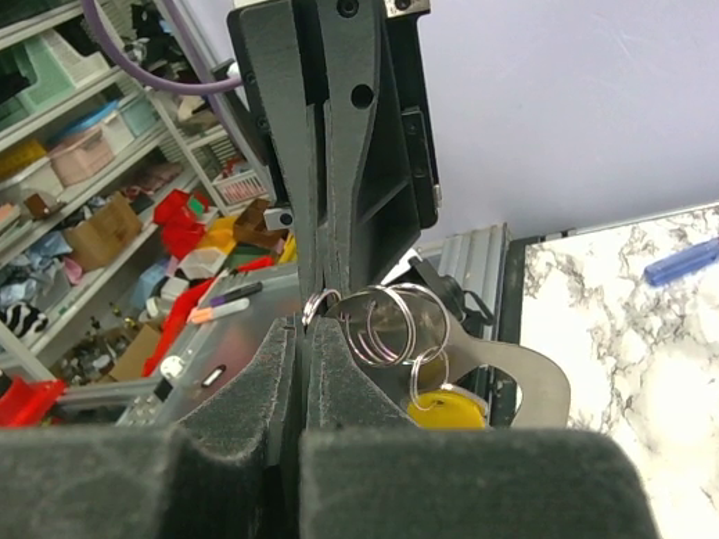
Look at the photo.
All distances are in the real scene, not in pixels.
The Euclidean distance from the point at x=237, y=32 to the point at x=477, y=330 measures 0.50 metres.
The distance between the lens and the point at x=43, y=162 is 2.15 metres.
Seen from the camera, the point at x=87, y=380 lies at a depth of 2.20 metres.
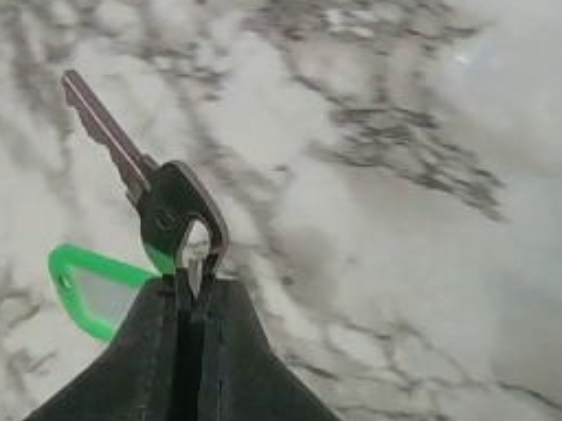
The Euclidean distance from the point at x=49, y=415 to the point at x=442, y=277 measures 0.18 metres.
The distance between the lens and the point at x=178, y=145 is 0.33 metres.
Seen from the camera, the point at x=49, y=415 lies at a depth of 0.09 metres.
